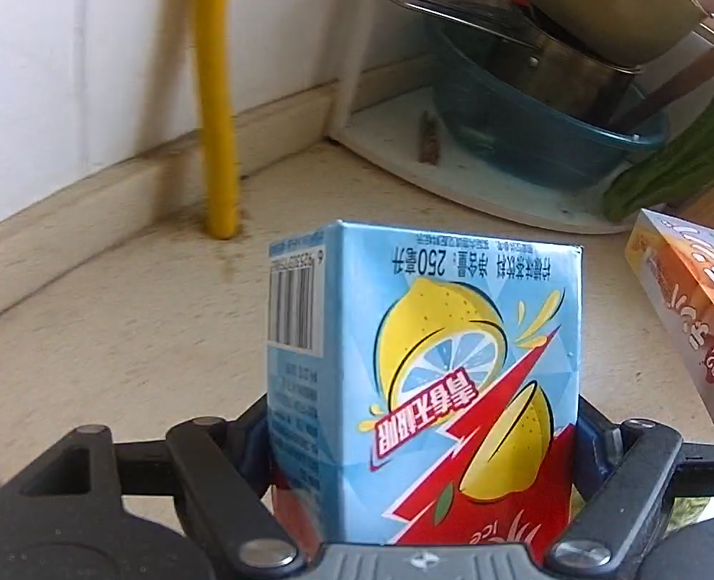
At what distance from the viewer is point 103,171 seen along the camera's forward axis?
26.0 centimetres

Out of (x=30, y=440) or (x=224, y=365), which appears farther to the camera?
(x=224, y=365)

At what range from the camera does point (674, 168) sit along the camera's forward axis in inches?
14.10

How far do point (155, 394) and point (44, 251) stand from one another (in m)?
0.094

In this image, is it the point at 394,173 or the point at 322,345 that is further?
the point at 394,173

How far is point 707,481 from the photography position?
0.263ft

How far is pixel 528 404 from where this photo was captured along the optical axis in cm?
10.2

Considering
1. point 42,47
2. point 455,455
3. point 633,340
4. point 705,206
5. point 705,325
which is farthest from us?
point 705,206

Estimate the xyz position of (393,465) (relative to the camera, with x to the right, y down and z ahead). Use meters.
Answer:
(0.006, 0.031, 0.091)

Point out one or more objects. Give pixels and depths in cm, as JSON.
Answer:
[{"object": "yellow pipe", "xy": [218, 58], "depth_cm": 24.2}, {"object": "beige worktop", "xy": [131, 332], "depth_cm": 25.0}, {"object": "blue lemon-tea carton", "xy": [441, 382], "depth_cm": 9.4}]

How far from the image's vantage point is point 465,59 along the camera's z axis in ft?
1.126

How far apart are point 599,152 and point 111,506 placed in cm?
37.6

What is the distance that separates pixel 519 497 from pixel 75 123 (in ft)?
0.802

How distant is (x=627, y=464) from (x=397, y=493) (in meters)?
0.041

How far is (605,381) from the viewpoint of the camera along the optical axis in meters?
0.301

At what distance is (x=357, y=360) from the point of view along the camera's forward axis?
0.088 m

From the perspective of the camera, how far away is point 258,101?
32.7cm

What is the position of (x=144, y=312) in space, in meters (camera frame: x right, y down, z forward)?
(-0.109, 0.012, 0.260)
